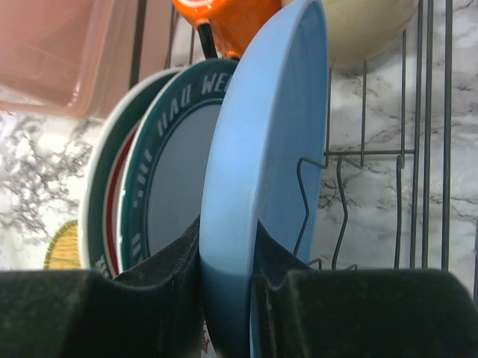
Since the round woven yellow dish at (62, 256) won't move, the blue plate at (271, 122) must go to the left in the image to meet it.
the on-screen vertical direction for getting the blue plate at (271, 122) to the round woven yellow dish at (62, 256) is down
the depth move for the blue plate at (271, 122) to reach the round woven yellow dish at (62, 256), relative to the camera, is farther
